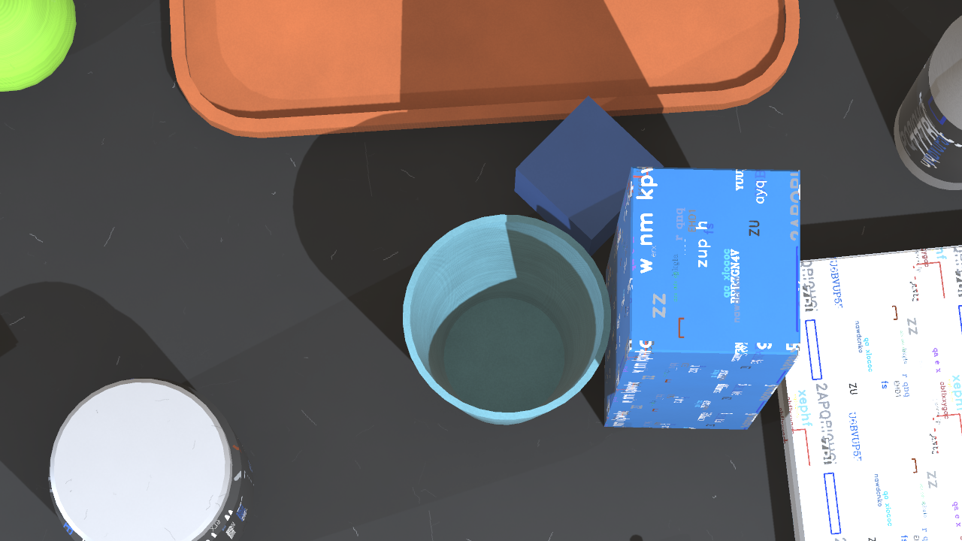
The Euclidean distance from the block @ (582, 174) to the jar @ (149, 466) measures 0.8 feet.
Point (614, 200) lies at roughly 4.1 feet from the camera.
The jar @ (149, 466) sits 3.9 feet from the camera.
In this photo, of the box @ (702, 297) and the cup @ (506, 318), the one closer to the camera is the box.
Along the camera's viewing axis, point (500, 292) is 4.2 feet out.
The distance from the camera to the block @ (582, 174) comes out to 4.1 feet.
